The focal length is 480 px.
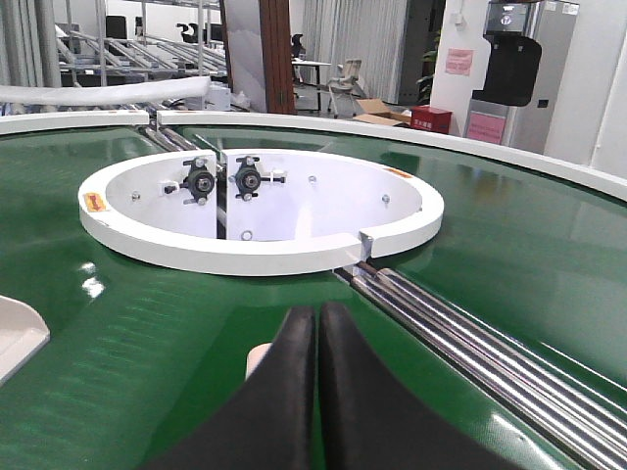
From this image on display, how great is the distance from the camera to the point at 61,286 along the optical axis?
574 millimetres

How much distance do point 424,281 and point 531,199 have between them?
538 mm

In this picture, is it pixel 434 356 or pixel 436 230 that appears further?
pixel 436 230

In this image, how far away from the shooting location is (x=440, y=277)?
681mm

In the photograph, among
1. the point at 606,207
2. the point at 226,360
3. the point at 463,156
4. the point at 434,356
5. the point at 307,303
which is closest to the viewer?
the point at 226,360

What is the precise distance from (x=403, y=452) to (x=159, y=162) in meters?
0.987

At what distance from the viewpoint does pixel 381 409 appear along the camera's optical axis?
0.072m

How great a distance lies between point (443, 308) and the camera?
0.599m

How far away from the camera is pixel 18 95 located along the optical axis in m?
1.798

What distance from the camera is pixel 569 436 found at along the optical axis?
0.416 metres

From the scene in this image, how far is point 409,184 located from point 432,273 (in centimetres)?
31.4

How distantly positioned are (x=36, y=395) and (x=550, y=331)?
537 millimetres

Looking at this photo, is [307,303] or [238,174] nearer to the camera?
[307,303]

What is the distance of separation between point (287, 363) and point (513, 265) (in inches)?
28.36

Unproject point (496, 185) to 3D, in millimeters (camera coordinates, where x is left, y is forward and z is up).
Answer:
(-430, 1162, 77)

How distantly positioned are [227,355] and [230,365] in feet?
0.051

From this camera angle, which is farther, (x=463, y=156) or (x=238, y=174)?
(x=463, y=156)

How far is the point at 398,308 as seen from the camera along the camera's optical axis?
590mm

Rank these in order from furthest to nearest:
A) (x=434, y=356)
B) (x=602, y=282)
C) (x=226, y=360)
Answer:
(x=602, y=282), (x=434, y=356), (x=226, y=360)

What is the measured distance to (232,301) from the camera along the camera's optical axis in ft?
1.874

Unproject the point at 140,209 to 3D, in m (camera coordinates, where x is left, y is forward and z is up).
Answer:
(0.337, 0.933, 0.016)

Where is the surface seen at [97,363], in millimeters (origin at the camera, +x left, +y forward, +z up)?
(203, 453, -136)

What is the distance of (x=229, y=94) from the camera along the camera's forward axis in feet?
6.664
